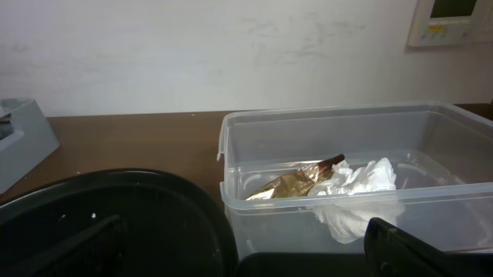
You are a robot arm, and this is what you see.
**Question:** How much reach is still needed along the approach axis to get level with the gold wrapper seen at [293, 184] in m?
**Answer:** Around 0.208 m

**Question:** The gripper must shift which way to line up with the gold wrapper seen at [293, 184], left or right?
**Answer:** Right

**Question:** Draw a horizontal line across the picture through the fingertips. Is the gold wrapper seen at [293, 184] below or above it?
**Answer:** Above

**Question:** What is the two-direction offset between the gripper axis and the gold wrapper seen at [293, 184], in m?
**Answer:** 0.065 m right, 0.124 m down

